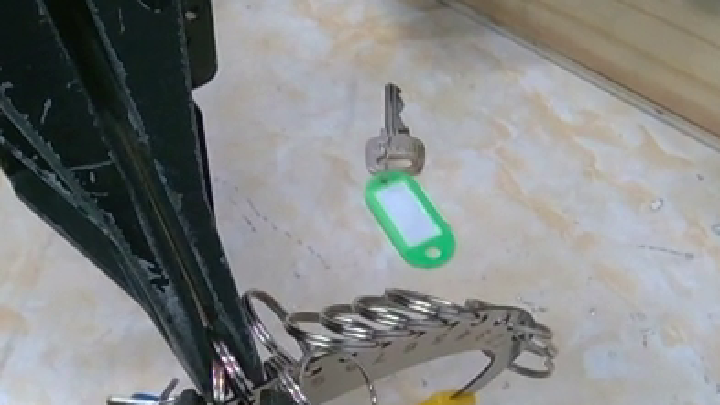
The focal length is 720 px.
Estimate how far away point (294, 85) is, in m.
0.334
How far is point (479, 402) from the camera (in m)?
0.247
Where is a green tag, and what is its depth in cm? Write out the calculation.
Position in the image: (409, 217)
Opposite edges: (386, 235), (431, 203)
Size in the image = sqrt((431 - 386)**2 + (235 - 203)**2) = 55 px
Real size ~ 2.3 cm
Distance from the camera = focal length * real size / size in the image = 720 * 2.3 / 55 = 30.1 cm
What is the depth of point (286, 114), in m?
0.325
